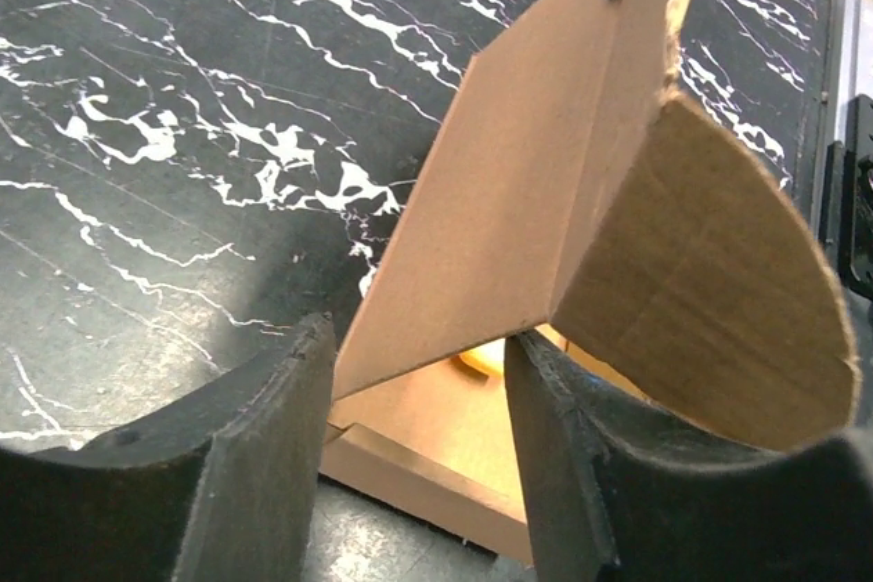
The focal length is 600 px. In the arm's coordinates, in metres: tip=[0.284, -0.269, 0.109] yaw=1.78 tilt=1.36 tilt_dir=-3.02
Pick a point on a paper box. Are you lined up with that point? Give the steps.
Paper box: at (512, 239)
Spot straight below the gripper: (417, 326)
Gap right in the picture ≈ 0.011 m
Gap up in the picture ≈ 0.011 m
Picture right, in the arm's axes = (cos(yaw), sin(yaw)) = (cos(1.78), sin(1.78)) = (-0.208, 0.978)
Picture up, in the arm's axes = (-sin(yaw), cos(yaw)) = (-0.978, -0.208)
Move = gap right * picture right + gap up * picture up = 0.011 * (-0.208, 0.978) + 0.011 * (-0.978, -0.208) = (-0.013, 0.008) m
Goal = tip + move = (0.284, -0.269) + (-0.013, 0.008) = (0.271, -0.261) m
Length of the move = sqrt((-0.013)^2 + 0.008^2) = 0.015 m
Lined up (within 0.02 m)? 0.015 < 0.02, so yes
